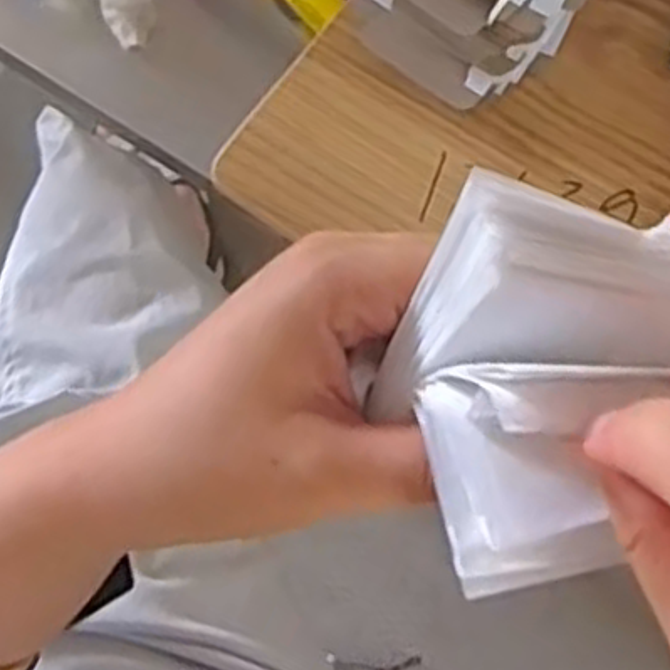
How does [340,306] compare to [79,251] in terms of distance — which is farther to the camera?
[79,251]

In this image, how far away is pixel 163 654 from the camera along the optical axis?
534 millimetres

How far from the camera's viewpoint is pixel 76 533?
0.296m

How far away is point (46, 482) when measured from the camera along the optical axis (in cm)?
29.4

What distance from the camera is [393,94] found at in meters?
0.666

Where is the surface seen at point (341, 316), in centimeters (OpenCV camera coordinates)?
(0.2, -0.5, 27.5)

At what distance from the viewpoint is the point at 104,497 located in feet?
0.943

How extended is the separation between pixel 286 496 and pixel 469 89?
42.8 centimetres

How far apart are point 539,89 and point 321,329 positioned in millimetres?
440

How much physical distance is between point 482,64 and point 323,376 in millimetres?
416

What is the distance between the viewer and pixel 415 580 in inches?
43.46

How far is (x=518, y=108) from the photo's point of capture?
0.661 m

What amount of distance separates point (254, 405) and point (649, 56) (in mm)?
497

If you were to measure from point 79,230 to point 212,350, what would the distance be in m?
0.402

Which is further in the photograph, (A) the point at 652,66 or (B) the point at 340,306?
(A) the point at 652,66

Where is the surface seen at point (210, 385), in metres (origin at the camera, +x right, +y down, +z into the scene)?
(-0.031, 0.012, 0.280)

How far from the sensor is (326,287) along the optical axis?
0.273 m

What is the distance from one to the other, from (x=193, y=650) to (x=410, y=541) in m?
0.577

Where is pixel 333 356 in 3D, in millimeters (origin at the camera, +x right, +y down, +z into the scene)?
(0, 5, 280)

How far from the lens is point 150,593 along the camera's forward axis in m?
0.547
